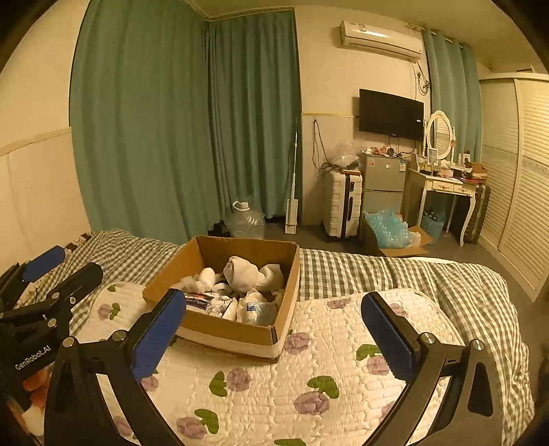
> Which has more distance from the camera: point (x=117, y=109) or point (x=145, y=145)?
point (x=145, y=145)
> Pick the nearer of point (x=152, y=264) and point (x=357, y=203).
point (x=152, y=264)
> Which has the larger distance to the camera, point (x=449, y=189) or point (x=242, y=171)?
point (x=242, y=171)
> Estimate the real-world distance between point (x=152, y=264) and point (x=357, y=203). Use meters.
1.56 metres
